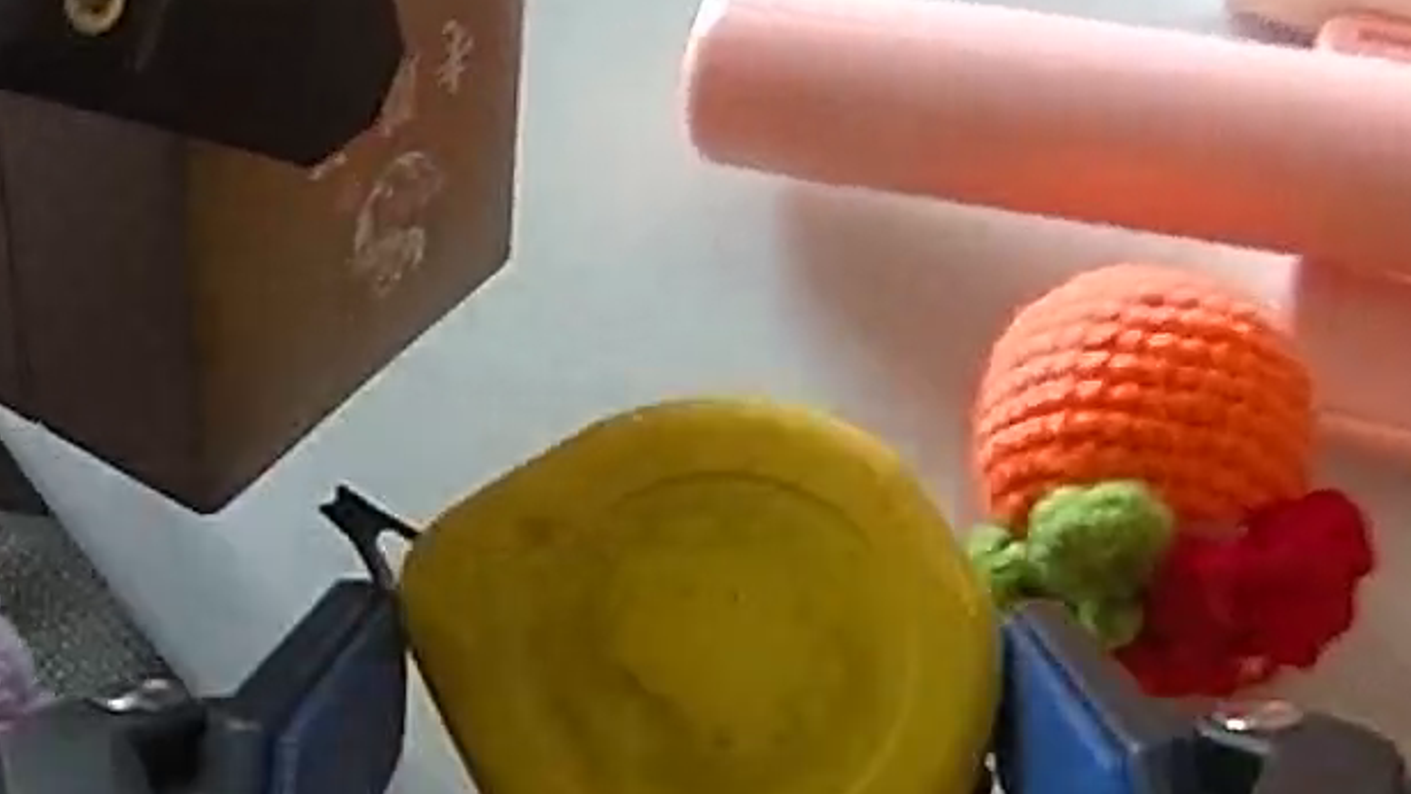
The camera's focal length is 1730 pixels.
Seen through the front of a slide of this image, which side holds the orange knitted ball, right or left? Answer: Right.
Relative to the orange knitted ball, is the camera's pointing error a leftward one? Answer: Yes.
